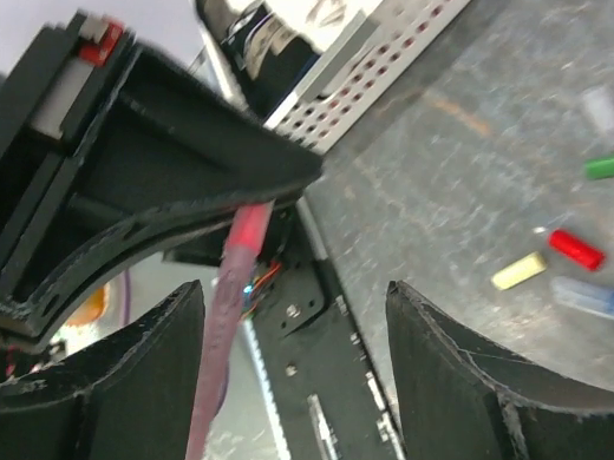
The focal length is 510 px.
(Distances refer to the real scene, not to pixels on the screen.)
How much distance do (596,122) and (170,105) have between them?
25.4cm

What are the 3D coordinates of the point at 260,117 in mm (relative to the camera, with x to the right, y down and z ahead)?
(-42, -100, 453)

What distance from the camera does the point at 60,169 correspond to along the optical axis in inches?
5.81

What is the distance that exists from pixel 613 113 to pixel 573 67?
0.045m

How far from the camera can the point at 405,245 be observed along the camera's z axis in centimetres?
39.7

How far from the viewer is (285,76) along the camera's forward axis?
1.432 ft

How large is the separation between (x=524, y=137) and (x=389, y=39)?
0.123m

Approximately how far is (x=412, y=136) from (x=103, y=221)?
302 millimetres

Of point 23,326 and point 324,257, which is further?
point 324,257

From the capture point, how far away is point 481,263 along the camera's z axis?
0.350 meters

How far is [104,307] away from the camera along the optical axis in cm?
76.5

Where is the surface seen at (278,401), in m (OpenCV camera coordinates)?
(-0.027, 0.158, 0.468)

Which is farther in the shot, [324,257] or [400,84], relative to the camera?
[324,257]

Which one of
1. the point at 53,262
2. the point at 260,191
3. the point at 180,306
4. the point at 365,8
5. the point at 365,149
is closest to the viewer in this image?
the point at 180,306

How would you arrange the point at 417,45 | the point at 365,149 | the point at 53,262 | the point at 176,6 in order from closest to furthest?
the point at 53,262
the point at 417,45
the point at 365,149
the point at 176,6

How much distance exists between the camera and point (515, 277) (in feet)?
1.064

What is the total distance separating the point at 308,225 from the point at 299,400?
0.157 meters

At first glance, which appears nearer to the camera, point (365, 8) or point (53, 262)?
point (53, 262)

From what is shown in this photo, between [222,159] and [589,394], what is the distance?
0.142 metres

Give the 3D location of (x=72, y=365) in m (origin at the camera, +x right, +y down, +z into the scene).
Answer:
(-0.040, 0.023, 0.087)

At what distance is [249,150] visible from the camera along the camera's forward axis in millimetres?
193

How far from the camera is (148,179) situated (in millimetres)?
170

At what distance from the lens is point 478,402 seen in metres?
0.073
